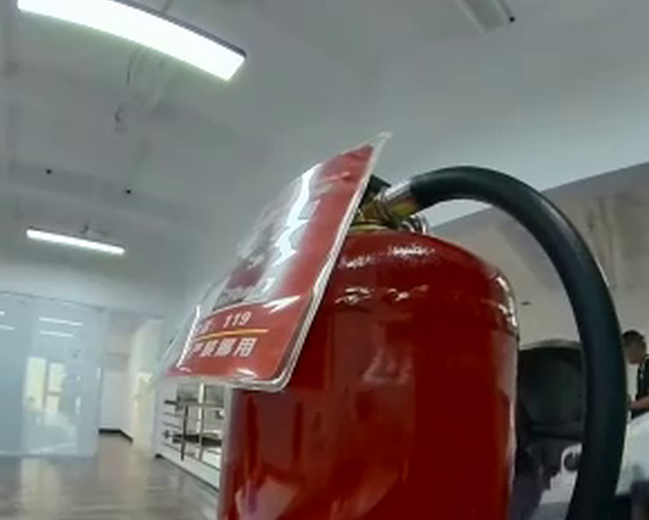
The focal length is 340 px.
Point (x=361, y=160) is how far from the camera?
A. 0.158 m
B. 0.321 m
A
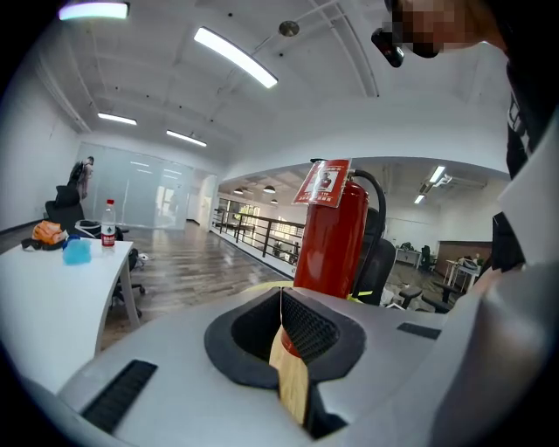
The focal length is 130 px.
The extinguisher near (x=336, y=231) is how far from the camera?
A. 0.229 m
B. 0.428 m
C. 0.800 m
A
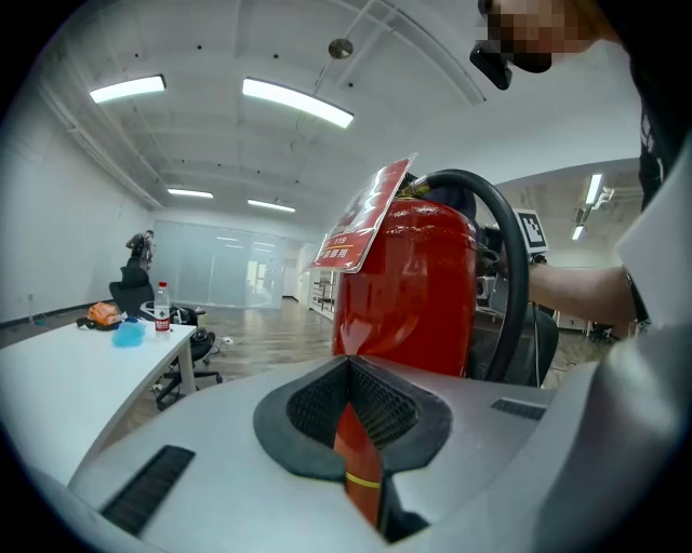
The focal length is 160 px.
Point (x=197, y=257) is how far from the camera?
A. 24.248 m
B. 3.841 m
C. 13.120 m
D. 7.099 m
B
